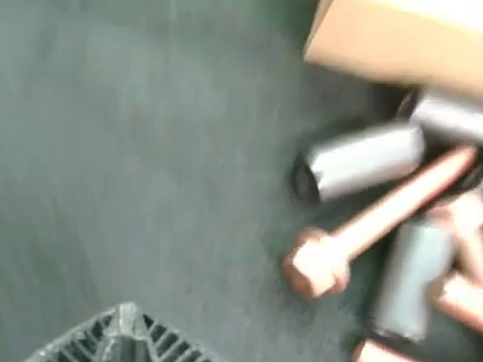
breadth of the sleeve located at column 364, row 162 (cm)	1.8
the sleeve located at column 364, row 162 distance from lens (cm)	15.6
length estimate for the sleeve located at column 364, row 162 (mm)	41
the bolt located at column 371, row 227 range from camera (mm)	154
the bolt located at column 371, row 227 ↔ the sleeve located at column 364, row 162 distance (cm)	2.0
